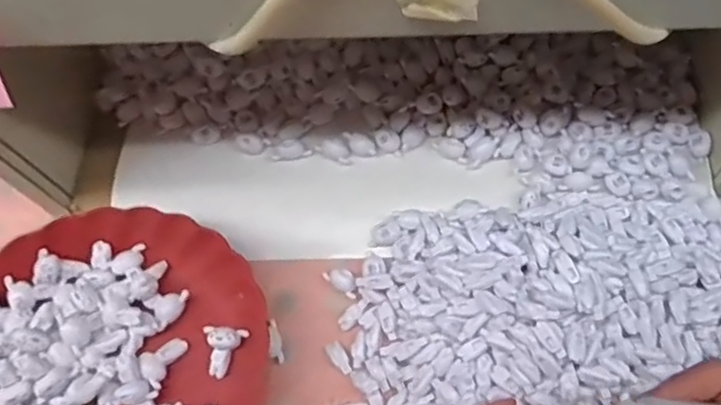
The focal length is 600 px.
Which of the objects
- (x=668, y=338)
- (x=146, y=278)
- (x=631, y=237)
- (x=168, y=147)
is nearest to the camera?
(x=668, y=338)

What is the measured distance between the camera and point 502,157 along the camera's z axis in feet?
1.665

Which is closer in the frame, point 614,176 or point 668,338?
point 668,338

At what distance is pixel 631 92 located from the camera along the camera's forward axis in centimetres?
51.1

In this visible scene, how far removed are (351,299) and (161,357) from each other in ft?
0.478

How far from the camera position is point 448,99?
1.711ft

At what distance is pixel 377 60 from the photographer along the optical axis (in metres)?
0.558

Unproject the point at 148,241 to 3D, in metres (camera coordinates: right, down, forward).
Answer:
(-0.168, 0.032, 0.526)

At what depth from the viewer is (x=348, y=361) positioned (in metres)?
0.468

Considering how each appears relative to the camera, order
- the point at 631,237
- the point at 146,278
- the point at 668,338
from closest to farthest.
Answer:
1. the point at 668,338
2. the point at 631,237
3. the point at 146,278

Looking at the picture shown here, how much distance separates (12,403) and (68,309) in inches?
2.79

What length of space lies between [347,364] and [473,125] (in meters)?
0.222

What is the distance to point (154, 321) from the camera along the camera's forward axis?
0.490 meters

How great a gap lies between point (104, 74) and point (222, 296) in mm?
250

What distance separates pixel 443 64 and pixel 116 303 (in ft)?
1.095

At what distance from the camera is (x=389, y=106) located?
539 mm

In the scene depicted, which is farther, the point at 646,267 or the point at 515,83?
the point at 515,83

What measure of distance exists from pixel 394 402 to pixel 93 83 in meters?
0.383

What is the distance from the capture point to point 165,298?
504 millimetres

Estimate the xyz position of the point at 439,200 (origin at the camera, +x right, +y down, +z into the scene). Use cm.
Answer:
(7.1, -0.2, 52.4)

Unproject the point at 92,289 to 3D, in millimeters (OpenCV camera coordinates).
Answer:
(-203, 68, 507)

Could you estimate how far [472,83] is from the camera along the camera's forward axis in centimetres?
52.2

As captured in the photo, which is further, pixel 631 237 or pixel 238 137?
pixel 238 137
